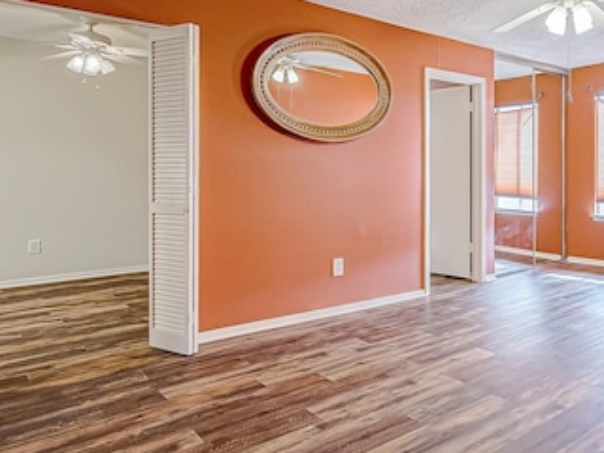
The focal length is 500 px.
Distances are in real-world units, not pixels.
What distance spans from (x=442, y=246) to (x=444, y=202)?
510mm

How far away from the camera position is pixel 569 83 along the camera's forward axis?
5947 millimetres

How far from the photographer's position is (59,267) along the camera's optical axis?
6111mm

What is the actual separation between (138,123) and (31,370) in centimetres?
350

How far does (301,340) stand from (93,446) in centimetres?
148

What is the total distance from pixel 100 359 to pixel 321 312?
1539 millimetres

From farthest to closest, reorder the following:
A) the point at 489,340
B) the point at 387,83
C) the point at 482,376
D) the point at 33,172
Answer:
the point at 33,172, the point at 387,83, the point at 489,340, the point at 482,376

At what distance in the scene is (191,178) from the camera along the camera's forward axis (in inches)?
135

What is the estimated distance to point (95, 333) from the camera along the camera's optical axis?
418 cm

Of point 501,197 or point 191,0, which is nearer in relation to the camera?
point 191,0

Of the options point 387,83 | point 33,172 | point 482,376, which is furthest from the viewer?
point 33,172

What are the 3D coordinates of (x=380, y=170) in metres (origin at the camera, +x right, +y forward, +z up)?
(0.73, 4.47, 0.51)

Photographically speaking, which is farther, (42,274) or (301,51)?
(42,274)

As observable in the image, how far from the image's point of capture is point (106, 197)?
6294mm

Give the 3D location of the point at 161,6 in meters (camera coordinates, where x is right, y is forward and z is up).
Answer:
(-0.90, 3.49, 1.48)

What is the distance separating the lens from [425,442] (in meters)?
2.24

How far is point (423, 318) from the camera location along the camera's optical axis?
161 inches

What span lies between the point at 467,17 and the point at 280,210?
2327 millimetres

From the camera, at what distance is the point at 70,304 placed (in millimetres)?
5041

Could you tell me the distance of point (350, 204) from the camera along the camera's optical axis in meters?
4.35

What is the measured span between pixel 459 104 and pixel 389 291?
7.17ft

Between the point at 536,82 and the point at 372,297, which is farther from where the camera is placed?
the point at 536,82

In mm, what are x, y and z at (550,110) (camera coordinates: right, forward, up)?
(3395, 6209, 1581)
